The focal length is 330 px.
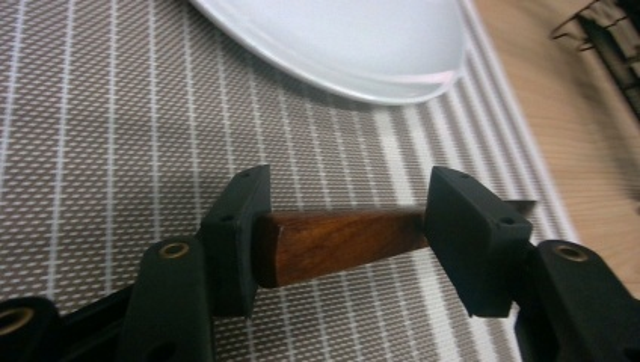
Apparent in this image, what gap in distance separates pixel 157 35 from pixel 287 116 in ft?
0.196

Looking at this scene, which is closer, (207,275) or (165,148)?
(207,275)

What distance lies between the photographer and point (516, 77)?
271mm

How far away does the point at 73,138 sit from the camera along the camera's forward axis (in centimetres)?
10.1

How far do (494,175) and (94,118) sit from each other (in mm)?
204

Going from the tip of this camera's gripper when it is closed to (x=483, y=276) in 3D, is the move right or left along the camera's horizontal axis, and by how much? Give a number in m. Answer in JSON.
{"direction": "right", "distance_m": 0.028}

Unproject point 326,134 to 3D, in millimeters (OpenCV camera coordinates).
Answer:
(3, -21, 149)

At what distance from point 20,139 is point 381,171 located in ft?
0.432

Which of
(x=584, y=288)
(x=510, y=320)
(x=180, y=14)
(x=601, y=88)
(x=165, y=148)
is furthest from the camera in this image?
(x=601, y=88)

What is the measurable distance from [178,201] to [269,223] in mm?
47

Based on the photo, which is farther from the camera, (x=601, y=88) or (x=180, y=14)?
(x=601, y=88)

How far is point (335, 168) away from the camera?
14.5 cm

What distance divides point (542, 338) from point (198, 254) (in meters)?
0.069

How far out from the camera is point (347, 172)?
14.7 centimetres

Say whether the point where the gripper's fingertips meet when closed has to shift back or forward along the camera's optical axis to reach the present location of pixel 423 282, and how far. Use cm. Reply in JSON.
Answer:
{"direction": "forward", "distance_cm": 3.0}

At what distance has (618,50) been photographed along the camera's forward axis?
12.32 inches

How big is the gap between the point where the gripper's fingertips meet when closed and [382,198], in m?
0.042

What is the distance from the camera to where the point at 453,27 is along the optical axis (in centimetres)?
21.4

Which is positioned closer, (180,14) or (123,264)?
(123,264)

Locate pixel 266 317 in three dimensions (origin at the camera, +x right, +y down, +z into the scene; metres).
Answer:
(-0.018, 0.045, 0.107)

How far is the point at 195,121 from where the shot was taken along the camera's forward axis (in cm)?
12.2

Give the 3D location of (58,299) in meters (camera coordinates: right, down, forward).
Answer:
(-0.069, 0.031, 0.085)

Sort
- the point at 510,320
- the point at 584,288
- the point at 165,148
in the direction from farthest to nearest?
the point at 510,320 → the point at 165,148 → the point at 584,288

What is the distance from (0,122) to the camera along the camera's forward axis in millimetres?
93

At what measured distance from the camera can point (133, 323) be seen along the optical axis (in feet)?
0.161

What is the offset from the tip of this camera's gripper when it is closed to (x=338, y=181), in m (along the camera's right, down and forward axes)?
(-0.001, -0.007, 0.029)

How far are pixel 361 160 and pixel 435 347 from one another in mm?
85
